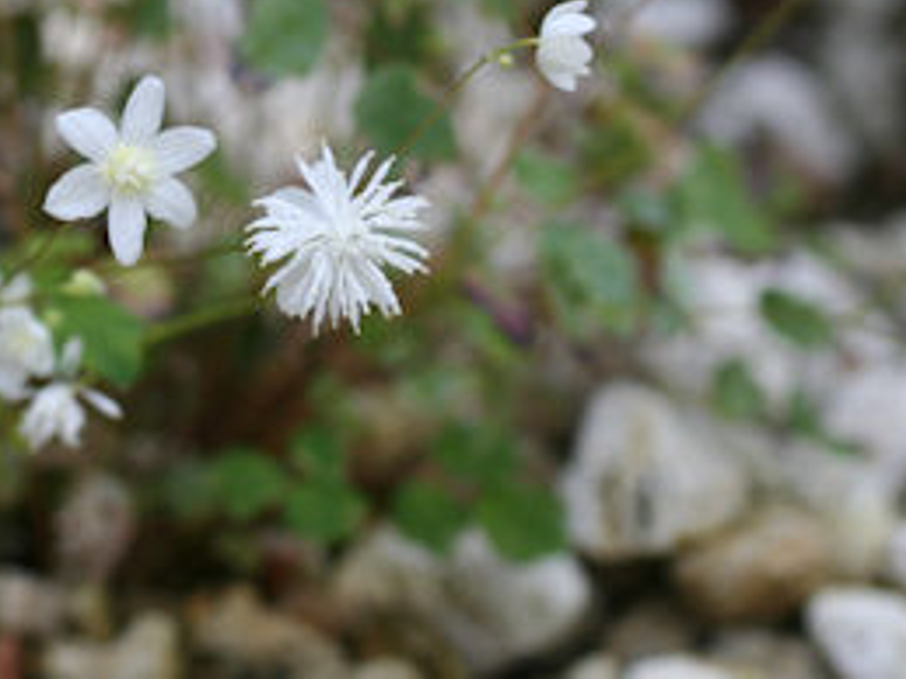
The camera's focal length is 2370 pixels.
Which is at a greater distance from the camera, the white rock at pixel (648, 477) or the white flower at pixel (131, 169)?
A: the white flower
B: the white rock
B
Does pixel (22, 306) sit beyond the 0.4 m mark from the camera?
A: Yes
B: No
B
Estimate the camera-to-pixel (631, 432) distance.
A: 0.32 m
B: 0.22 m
A
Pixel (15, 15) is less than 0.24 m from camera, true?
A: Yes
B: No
B
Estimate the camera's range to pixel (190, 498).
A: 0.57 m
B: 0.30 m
B
